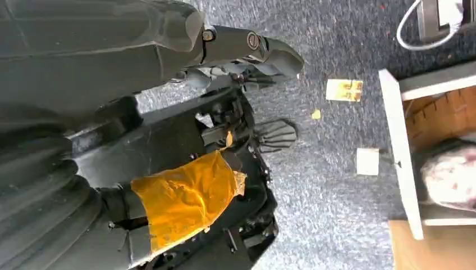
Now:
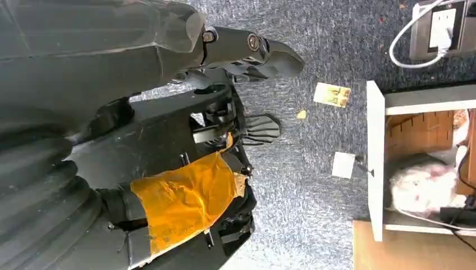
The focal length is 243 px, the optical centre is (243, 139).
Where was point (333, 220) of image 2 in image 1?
[366, 222]
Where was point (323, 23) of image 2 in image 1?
[324, 21]
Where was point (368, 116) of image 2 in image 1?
[385, 106]
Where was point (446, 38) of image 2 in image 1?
[456, 13]
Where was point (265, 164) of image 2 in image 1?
[286, 170]
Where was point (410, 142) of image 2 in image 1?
[436, 127]
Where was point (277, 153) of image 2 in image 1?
[296, 157]
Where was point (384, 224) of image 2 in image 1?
[423, 219]
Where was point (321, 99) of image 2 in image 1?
[333, 96]
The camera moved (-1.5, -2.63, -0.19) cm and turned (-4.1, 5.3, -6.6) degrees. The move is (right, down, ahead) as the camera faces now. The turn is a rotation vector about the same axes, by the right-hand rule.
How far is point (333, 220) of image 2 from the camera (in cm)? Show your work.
Match in image 1: (366, 222)
Lens distortion: small
With the camera's turn undone = (366, 222) rotated by (4.1, -5.3, 6.6) degrees = (328, 212)
Parallax in y = 212 − 220 = -8 px, too small to triangulate
Estimated depth ≈ 79.0 cm
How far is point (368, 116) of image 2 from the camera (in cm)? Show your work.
Match in image 1: (385, 106)
Lens distortion: small
With the camera's turn undone = (385, 106) rotated by (4.1, -5.3, 6.6) degrees = (361, 105)
Parallax in y = 105 − 116 = -11 px
Pixels from centre = 105 − 139 = -34 px
Depth = (focal length × move down − pixels from centre × move ahead) ÷ parallax = (243 × (-2.63) − (-34) × (-0.19)) ÷ (-11) = (-639.09 − 6.46) ÷ (-11) = -645.55 ÷ (-11) = 58.7 cm
